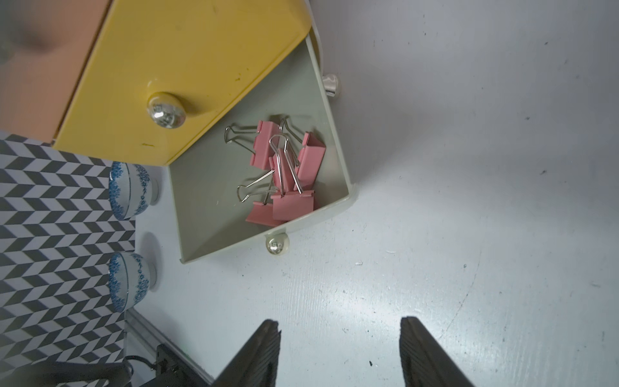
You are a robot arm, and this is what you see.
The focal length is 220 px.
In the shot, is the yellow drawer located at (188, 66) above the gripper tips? yes
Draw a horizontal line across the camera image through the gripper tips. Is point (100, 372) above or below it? below
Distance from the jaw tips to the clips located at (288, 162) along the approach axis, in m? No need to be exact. 0.16
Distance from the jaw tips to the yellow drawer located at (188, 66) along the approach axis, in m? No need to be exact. 0.10
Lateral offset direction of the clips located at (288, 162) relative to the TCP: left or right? left
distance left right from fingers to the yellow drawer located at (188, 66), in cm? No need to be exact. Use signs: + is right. -9
